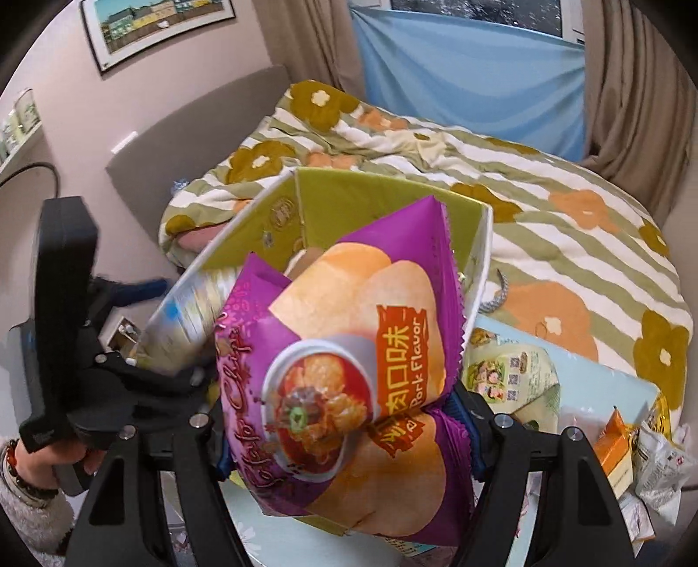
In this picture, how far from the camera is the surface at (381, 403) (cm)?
7.3 centimetres.
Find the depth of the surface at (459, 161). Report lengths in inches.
32.0 inches.
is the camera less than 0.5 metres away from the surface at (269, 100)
No.
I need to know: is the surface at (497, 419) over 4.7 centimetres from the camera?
Yes.
